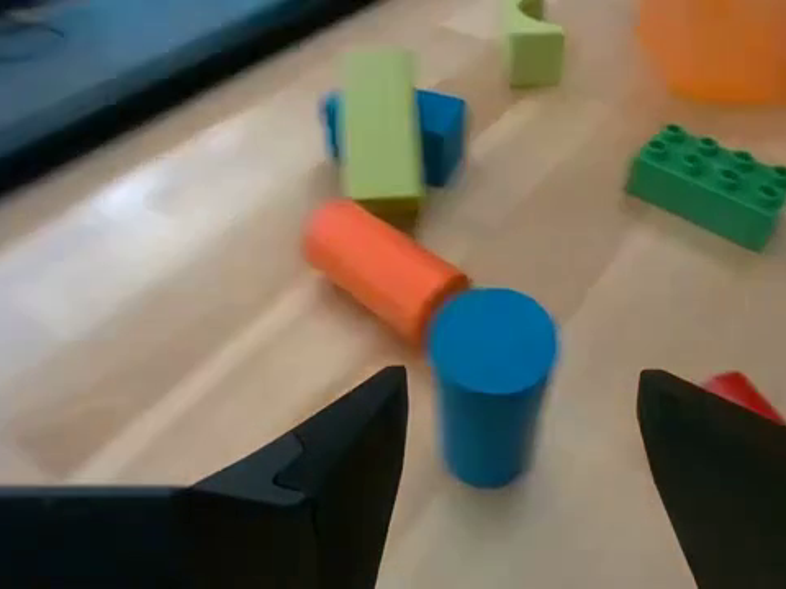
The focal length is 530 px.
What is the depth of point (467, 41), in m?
0.34
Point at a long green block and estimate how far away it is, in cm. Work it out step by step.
Position in the image: (703, 180)
Edges: (643, 150), (779, 213)
Span in pixels = √((779 - 643)² + (213 - 150)²) = 150 px
Real span ≈ 6.0 cm
Depth = focal length × real span / span in pixels = 530 × 6.0 / 150 = 21.2 cm
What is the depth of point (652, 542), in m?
0.15
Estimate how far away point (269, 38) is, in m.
0.32
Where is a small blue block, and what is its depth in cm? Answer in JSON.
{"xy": [444, 108], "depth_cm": 23.5}
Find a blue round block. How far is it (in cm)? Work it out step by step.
Position in the image: (492, 329)
Edges: (439, 387), (546, 387)
Span in pixels = 546 - 439 = 107 px
Real span ≈ 2.4 cm
Depth = focal length × real span / span in pixels = 530 × 2.4 / 107 = 11.9 cm
